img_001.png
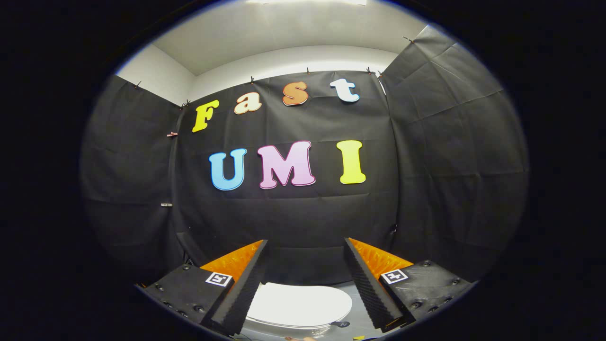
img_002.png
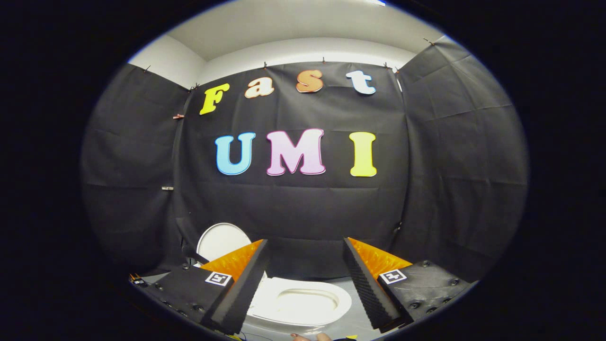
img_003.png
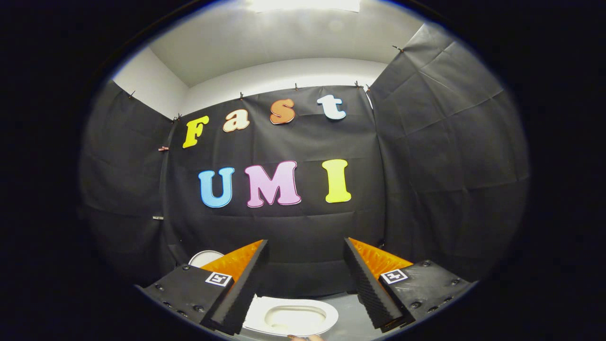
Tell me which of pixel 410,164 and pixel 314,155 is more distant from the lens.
Pixel 314,155 is further away.
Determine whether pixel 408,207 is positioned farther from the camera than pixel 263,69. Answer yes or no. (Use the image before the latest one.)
No.
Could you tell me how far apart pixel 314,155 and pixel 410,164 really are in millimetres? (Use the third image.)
Looks like 584 mm.
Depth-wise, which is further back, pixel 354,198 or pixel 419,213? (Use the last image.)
pixel 354,198
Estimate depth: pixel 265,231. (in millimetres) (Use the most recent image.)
It's roughly 877 mm from the lens.
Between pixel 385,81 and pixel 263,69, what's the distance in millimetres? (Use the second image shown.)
Around 1053 mm.
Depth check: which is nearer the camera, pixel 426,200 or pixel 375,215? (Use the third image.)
pixel 426,200
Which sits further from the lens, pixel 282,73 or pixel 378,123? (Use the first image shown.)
It would be pixel 282,73.
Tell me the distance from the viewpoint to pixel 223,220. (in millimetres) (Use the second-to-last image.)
Depth: 977 mm.
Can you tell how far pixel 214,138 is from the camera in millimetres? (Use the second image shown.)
I'd say 1000 mm.
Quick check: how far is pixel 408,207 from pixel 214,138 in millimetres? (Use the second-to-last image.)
Straight line: 1446 mm.
